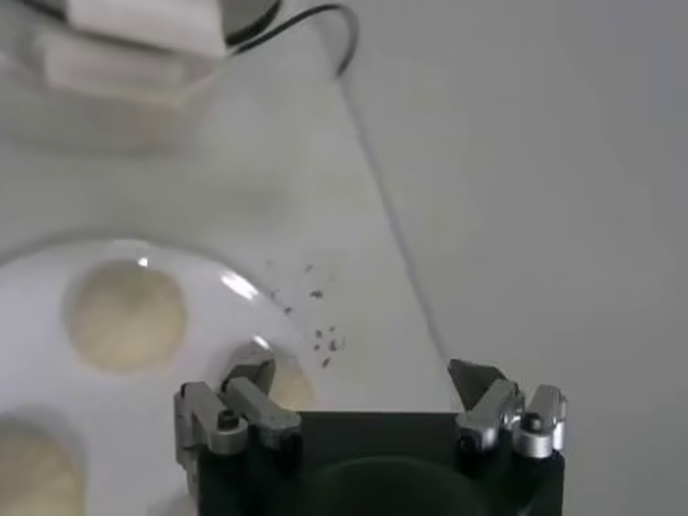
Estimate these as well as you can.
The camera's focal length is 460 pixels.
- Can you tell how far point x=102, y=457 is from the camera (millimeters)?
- approx. 316 millimeters
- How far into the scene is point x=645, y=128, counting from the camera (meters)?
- approx. 0.377 meters
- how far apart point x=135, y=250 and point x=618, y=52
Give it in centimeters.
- approx. 43.3 centimeters
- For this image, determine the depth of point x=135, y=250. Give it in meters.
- approx. 0.352 meters
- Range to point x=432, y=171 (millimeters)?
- approx. 568 millimeters
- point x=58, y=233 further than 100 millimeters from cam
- yes
